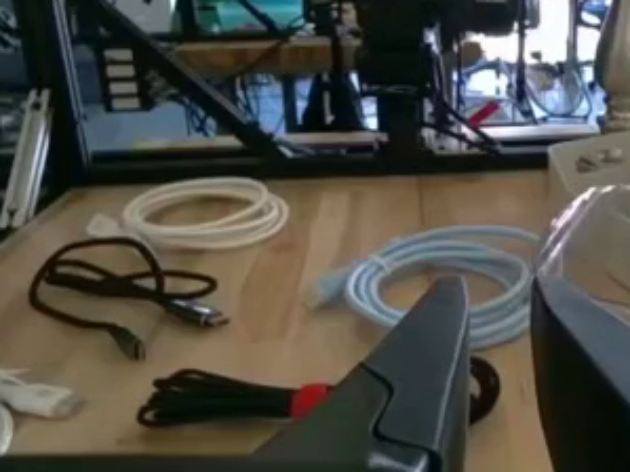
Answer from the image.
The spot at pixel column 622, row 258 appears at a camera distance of 45 cm.
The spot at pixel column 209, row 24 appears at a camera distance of 209 cm.
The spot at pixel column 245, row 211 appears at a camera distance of 63 cm.
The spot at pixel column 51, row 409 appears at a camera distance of 42 cm.
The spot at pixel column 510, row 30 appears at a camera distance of 59 cm.
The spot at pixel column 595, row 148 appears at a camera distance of 56 cm.
